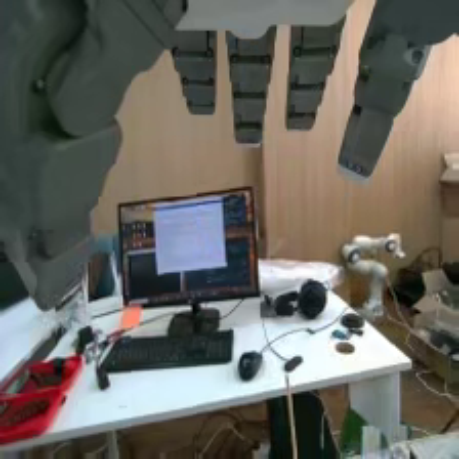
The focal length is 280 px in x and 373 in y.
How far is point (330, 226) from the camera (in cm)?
271.0
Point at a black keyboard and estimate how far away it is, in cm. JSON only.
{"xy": [126, 355], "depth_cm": 96.4}
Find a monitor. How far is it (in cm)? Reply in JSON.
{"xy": [195, 251], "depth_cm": 110.2}
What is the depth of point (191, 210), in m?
1.104
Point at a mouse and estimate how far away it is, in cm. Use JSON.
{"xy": [248, 361], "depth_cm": 83.1}
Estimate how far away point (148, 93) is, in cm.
258.2
